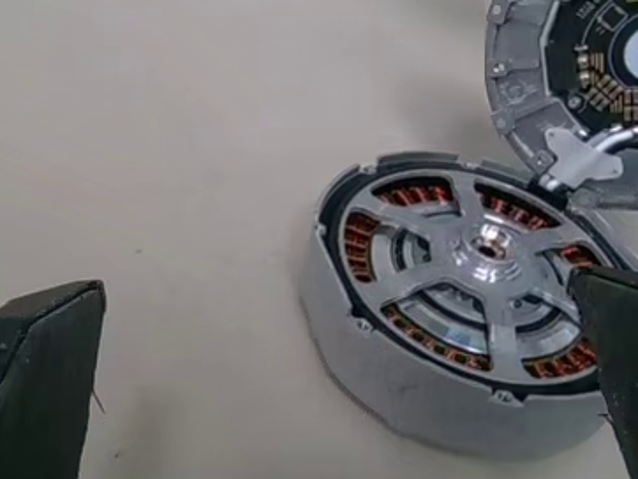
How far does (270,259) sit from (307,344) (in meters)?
0.030

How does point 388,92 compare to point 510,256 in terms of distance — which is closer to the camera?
point 510,256

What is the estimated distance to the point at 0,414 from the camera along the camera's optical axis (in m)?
0.066

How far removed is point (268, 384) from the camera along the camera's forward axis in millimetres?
166

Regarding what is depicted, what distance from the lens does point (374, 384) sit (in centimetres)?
16.2

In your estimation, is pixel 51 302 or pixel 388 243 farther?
pixel 388 243

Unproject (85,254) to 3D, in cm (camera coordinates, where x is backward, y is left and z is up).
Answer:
(-18.3, 6.3, -0.4)

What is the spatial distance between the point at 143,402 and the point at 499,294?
0.087 metres

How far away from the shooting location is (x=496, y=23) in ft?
0.660

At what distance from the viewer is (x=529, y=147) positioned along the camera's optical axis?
0.679ft

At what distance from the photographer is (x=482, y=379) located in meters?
0.151

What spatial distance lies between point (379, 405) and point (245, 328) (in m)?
0.039

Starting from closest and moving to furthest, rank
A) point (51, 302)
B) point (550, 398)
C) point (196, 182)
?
point (51, 302) < point (550, 398) < point (196, 182)

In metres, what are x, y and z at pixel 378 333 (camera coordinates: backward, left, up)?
(-0.155, -0.013, -0.021)

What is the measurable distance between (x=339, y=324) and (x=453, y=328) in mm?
26

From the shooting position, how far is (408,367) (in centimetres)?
15.3

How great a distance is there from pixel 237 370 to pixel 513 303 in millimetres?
68

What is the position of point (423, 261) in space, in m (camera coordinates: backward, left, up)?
(-0.176, -0.026, -0.006)

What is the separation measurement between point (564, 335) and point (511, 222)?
0.035 metres

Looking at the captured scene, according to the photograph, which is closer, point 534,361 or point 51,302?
point 51,302

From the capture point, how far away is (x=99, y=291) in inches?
4.03

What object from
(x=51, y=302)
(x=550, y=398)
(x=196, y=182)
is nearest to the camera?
(x=51, y=302)

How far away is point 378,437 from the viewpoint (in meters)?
0.163
